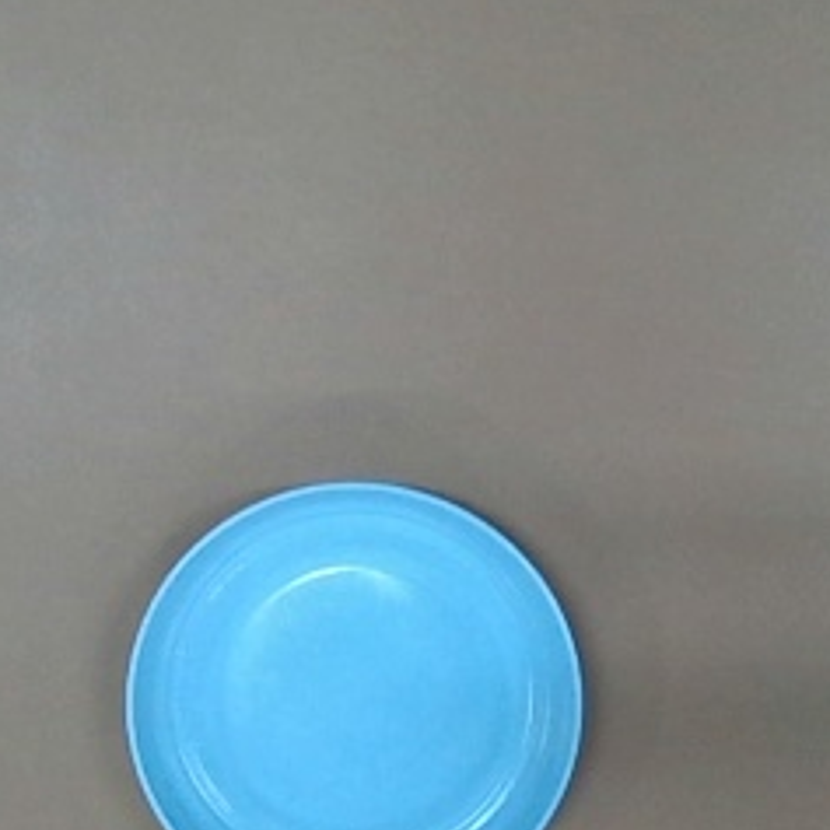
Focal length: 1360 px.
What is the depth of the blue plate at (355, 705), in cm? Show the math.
Real size ≈ 20.3 cm
Opposite edges: (124, 705), (586, 705)
Size in the image = 586 - 124 = 462 px
Distance from the camera = focal length · real size / size in the image = 1360 · 20.3 / 462 = 59.8 cm
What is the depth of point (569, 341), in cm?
60.7
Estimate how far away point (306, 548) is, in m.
0.606
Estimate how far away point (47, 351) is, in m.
0.601
